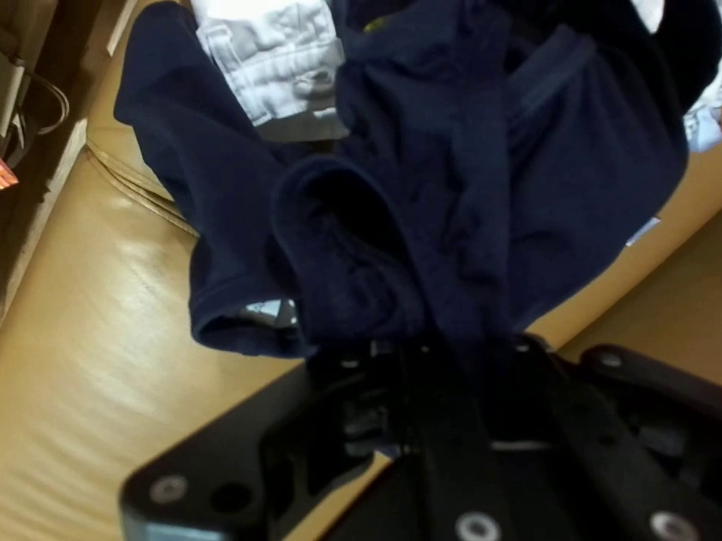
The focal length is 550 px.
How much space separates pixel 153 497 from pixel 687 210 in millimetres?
556

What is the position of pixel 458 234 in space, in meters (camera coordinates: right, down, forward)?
(0.023, -0.008, 0.131)

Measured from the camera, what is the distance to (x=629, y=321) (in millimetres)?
583

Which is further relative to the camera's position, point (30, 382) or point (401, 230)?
point (30, 382)

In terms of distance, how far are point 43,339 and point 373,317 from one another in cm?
48.6

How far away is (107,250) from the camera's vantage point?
1.542 ft

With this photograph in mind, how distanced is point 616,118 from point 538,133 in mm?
23

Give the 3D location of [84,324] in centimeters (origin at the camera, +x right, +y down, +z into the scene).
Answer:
(-25.3, 4.9, 49.8)

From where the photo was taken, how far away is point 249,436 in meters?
0.096

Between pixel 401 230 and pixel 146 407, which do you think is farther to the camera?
pixel 146 407

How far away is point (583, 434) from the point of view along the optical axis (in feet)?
0.302

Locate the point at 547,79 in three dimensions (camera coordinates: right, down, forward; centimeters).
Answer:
(4.8, -4.9, 14.4)

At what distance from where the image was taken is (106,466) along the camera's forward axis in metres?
0.575

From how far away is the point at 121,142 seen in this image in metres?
0.432

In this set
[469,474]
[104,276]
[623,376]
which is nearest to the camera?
[469,474]

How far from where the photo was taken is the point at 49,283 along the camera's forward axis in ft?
1.581

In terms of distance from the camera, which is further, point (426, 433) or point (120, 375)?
point (120, 375)

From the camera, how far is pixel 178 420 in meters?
0.544

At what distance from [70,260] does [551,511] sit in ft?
1.584

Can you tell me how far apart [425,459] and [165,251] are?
42.9cm

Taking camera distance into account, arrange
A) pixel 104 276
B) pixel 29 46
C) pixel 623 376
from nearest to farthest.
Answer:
pixel 623 376, pixel 104 276, pixel 29 46

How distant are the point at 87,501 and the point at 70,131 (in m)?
0.546

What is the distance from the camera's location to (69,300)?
0.488 metres
